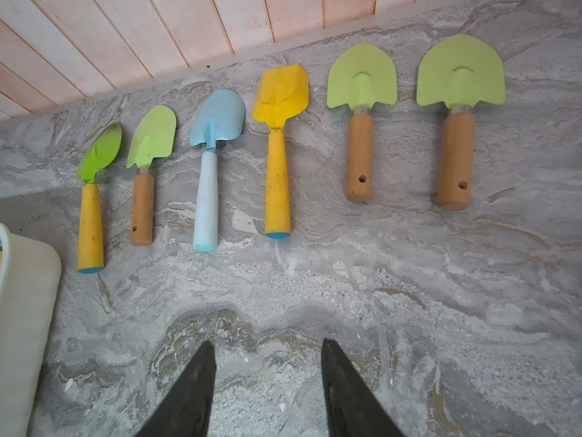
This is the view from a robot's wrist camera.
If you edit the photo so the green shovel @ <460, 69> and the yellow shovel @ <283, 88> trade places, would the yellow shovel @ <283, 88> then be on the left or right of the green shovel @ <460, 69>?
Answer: Right.
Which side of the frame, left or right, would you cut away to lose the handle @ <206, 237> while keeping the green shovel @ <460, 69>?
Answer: Left.
